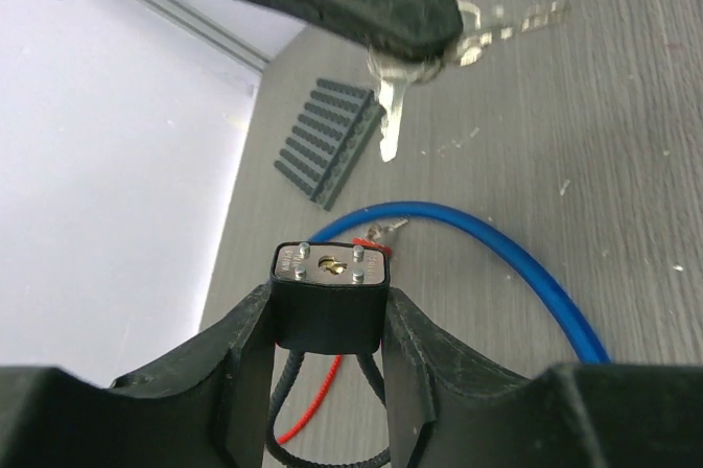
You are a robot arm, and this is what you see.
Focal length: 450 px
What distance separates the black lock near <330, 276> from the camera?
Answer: The camera is 12.5 cm from the black lock near <330, 276>.
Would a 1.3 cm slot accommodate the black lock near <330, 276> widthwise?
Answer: nope
